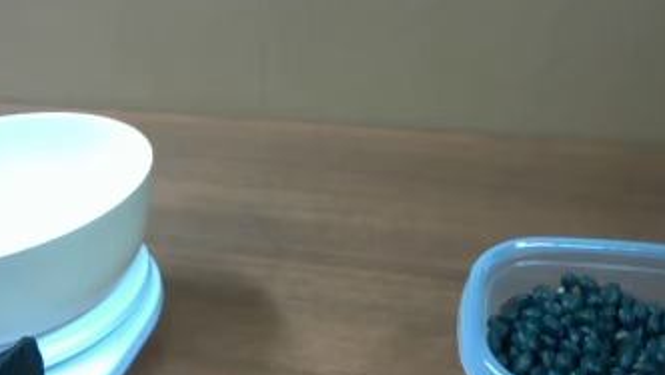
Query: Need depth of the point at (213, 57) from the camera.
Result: About 64.9 centimetres.
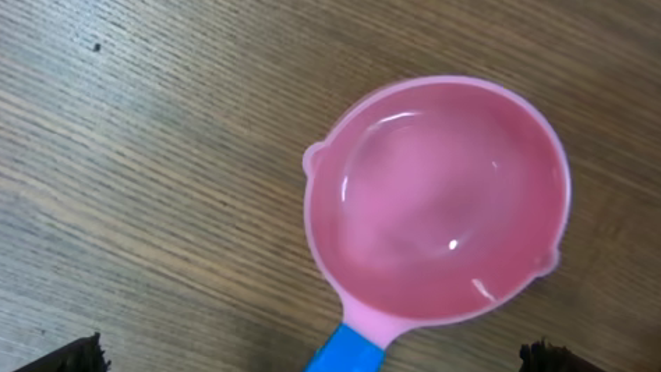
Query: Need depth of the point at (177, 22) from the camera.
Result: About 15.1 centimetres.
